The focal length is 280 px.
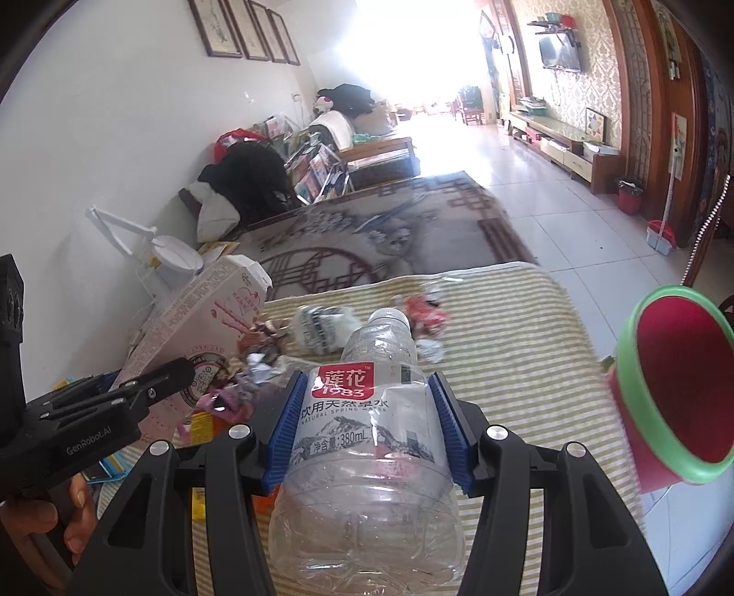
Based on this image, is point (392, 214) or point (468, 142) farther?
point (468, 142)

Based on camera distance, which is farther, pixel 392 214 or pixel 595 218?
pixel 595 218

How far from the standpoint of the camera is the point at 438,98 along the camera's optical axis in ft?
12.75

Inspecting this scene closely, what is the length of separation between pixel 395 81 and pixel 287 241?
4.82 metres

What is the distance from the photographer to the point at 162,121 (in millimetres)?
641

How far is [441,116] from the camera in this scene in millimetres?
4196

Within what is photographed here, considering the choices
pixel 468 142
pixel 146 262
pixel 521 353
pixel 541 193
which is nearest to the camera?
pixel 521 353

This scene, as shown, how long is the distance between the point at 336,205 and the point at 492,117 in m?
4.66

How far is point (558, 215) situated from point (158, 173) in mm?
2277

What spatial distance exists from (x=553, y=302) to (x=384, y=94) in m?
3.74

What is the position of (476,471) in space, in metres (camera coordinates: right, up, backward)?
(0.030, -0.045, -0.065)

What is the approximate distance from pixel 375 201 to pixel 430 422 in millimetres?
628

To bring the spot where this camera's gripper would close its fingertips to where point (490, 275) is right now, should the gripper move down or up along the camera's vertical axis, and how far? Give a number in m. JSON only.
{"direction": "up", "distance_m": 0.084}

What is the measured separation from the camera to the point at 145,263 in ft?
1.80

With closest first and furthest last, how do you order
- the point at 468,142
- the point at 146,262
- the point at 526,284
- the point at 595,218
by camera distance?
the point at 526,284, the point at 146,262, the point at 595,218, the point at 468,142

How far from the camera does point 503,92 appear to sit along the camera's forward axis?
10.023 ft

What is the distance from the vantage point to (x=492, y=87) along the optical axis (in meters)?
3.22

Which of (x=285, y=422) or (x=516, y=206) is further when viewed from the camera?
(x=516, y=206)

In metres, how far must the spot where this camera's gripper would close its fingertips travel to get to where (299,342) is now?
0.25

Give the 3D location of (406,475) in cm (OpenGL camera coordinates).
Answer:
(1.2, -5.0, -7.4)

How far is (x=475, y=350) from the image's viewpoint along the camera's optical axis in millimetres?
304

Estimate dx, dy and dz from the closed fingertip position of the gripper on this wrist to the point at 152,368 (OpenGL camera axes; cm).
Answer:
(-13.5, -0.1, -0.6)

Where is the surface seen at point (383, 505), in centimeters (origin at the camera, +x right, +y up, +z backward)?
(0.5, -5.6, -6.5)

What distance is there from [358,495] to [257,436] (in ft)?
0.12

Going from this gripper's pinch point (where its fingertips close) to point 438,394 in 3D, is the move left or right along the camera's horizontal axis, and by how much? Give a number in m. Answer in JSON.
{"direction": "right", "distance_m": 0.026}

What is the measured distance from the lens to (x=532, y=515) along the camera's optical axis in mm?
164

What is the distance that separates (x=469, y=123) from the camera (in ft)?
12.42
